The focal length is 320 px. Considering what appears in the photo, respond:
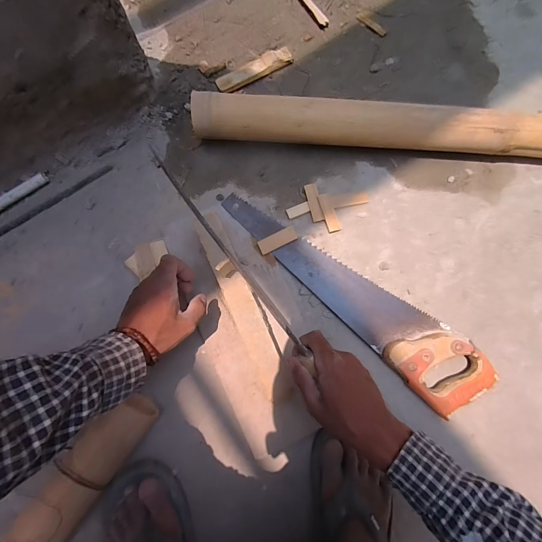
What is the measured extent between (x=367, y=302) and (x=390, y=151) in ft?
0.899

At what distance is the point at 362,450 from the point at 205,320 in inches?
11.27

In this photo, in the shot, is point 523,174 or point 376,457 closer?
point 376,457

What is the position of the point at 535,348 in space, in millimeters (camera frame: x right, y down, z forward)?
(435, 127, 514)

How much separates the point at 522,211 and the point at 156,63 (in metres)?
0.698

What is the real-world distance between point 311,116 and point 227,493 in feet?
1.964

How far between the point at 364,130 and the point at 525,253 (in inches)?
14.09

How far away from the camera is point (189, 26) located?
1.976ft

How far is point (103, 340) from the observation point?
330mm

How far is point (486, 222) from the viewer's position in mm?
545

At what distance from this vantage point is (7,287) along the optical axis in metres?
0.514

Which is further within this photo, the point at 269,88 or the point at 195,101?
the point at 269,88

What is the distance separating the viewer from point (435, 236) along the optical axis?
1.804ft

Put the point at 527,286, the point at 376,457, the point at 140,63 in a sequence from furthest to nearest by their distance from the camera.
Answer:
the point at 527,286 → the point at 140,63 → the point at 376,457

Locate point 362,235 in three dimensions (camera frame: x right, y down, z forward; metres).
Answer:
(0.155, -0.059, 0.539)

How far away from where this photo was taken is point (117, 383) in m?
0.312

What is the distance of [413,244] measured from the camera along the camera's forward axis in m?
0.537

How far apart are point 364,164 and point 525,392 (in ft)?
1.479

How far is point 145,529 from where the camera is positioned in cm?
42.0

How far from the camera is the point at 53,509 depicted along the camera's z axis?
394 millimetres

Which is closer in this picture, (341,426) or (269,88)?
(341,426)

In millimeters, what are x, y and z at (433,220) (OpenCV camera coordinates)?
(286, -88, 556)

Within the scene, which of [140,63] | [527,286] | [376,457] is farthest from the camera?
[527,286]
